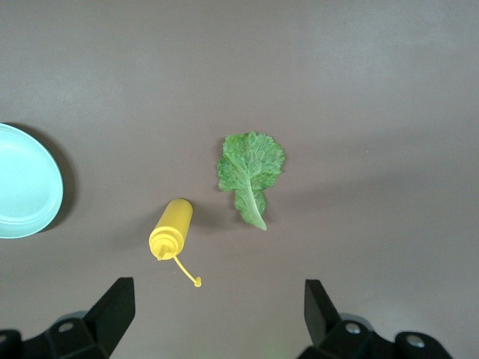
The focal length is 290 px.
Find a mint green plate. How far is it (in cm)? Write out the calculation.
Location: (31, 177)
Opposite edges: (31, 137), (31, 234)
Span in the image = 234 - 137 = 97 px
Real span ≈ 16.9 cm
Depth = focal length * real span / span in the image = 290 * 16.9 / 97 = 50.5 cm
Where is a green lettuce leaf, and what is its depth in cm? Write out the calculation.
Location: (250, 164)
Opposite edges: (238, 209), (259, 133)
Span in the image = sqrt((259 - 238)^2 + (209 - 133)^2) = 79 px
Real span ≈ 14.1 cm
Depth = focal length * real span / span in the image = 290 * 14.1 / 79 = 51.8 cm
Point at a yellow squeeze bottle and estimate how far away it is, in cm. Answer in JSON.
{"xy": [168, 235], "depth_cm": 38.7}
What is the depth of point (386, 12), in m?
0.470
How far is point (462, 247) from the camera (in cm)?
59.1
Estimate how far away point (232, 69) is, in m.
0.478
